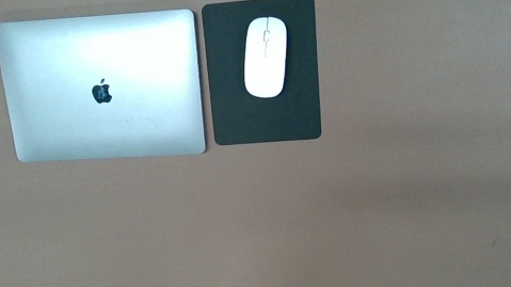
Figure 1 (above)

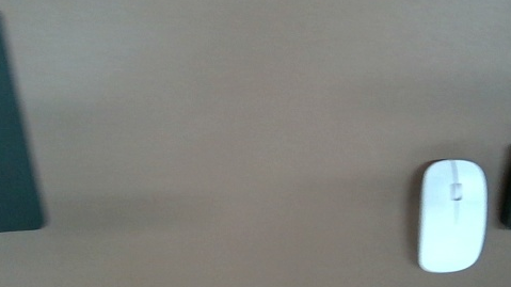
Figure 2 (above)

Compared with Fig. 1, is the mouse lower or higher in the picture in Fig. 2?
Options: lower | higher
lower
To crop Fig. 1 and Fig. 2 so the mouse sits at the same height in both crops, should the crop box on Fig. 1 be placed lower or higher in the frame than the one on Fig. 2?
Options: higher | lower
higher
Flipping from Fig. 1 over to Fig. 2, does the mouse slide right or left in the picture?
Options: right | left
right
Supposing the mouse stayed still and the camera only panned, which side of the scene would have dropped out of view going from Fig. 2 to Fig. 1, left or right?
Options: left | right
left
